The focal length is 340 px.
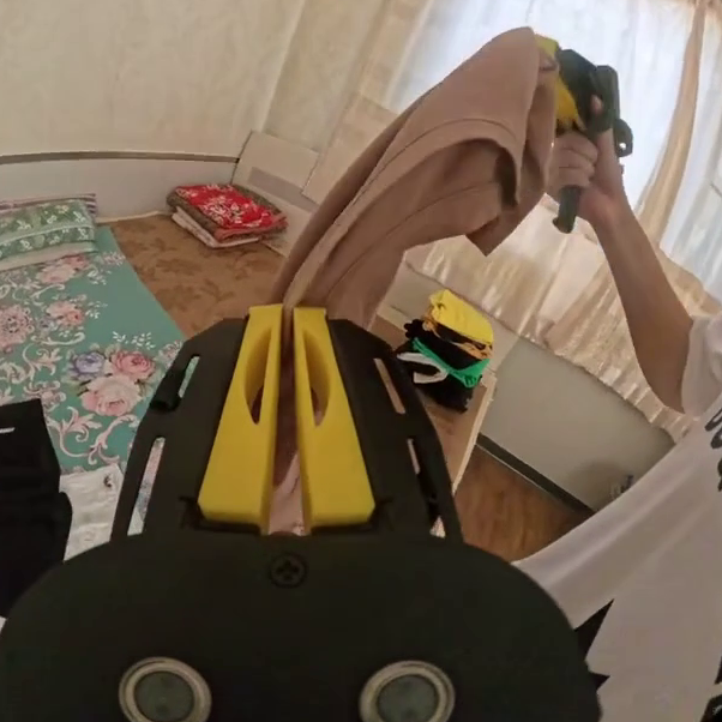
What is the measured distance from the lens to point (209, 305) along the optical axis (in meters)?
1.588

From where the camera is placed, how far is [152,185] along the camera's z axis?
1950 millimetres

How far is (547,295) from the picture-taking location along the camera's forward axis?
6.442ft

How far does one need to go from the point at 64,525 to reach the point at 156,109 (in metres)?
2.453

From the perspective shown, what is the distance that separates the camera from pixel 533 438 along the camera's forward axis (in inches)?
96.22

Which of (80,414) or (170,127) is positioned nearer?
(80,414)

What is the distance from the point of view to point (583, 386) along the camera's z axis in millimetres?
2163

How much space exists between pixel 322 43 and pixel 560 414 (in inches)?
132.91

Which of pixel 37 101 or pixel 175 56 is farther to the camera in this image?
pixel 175 56

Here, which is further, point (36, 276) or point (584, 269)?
point (584, 269)

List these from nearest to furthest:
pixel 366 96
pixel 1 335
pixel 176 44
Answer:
1. pixel 1 335
2. pixel 176 44
3. pixel 366 96

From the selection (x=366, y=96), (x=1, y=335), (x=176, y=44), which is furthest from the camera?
(x=366, y=96)

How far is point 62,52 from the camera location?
816 mm

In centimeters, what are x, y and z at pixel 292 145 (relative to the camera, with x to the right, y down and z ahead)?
(-50.0, -170.6, 229.7)

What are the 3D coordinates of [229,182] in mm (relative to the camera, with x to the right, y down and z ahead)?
(-1125, -1563, 2542)

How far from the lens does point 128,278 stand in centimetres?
144.2

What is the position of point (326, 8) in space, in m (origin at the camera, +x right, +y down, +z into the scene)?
(-0.119, -2.779, 1.754)

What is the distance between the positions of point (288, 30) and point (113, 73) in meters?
1.565

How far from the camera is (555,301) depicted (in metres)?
1.963

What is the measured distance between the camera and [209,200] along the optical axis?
2.063m

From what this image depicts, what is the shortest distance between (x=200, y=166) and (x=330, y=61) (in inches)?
53.73

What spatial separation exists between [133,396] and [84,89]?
1.880 m

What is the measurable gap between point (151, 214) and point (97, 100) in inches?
38.04
